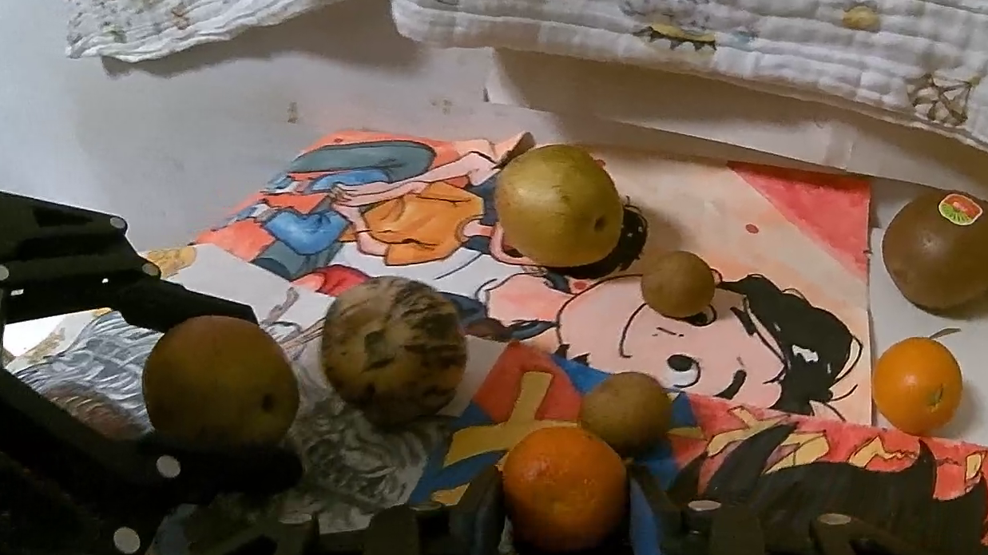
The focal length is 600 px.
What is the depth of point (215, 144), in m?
0.471
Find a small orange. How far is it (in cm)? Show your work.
Position in the image: (564, 477)
Edges: (564, 426), (564, 551)
Apparent size = 551 - 426 = 125 px
True size ~ 3.0 cm
Depth = focal length * true size / apparent size = 600 * 3.0 / 125 = 14.4 cm
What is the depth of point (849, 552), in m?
0.075
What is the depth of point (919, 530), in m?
0.154
